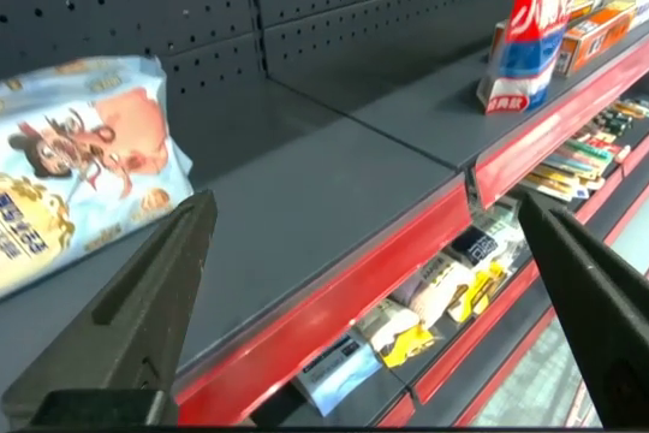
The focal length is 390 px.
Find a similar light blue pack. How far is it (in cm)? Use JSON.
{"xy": [60, 168], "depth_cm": 23.4}
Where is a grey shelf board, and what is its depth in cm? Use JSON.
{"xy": [316, 181], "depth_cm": 33.2}
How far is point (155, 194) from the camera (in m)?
0.282
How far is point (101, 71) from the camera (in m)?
0.253
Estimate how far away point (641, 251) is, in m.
1.482
